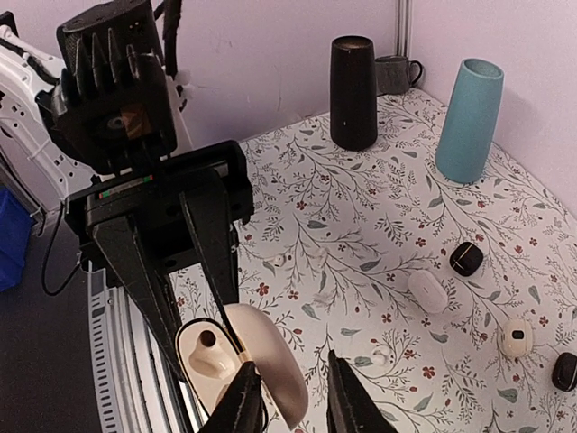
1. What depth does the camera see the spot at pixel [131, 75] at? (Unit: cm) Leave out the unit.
7.2
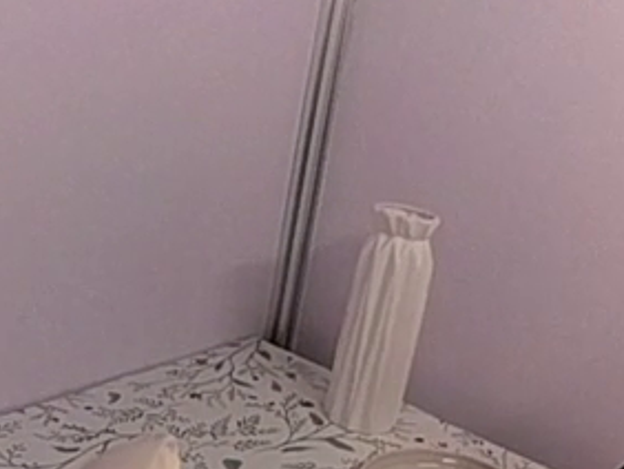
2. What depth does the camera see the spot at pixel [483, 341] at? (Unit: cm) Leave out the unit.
87.5
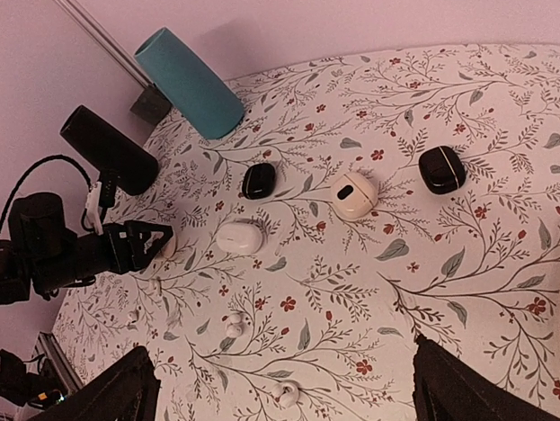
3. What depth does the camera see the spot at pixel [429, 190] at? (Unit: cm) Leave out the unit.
29.4
